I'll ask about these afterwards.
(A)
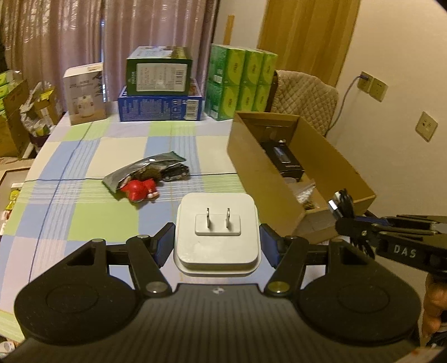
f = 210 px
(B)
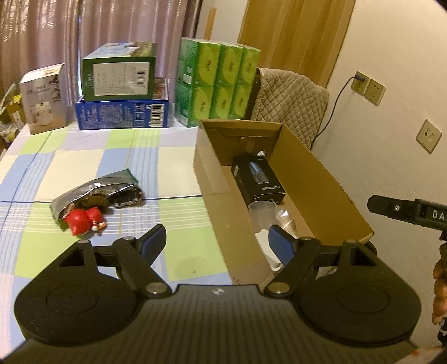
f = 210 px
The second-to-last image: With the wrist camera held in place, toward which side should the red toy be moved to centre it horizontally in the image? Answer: Right
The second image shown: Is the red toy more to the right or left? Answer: Left
